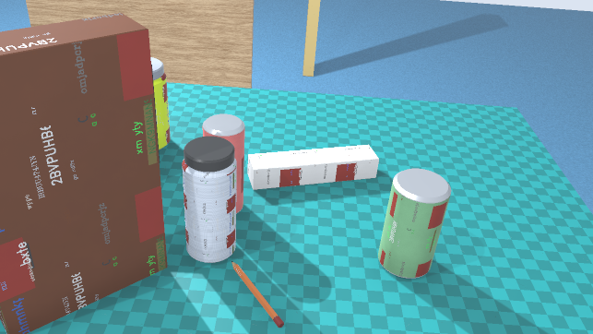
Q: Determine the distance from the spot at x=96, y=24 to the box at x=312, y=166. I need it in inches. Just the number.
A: 15.4
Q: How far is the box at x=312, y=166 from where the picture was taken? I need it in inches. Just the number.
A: 31.2
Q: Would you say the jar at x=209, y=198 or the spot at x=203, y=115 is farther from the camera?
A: spot at x=203, y=115
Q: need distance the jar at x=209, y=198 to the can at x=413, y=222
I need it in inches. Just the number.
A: 9.0
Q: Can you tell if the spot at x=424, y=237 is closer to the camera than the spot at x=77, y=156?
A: No
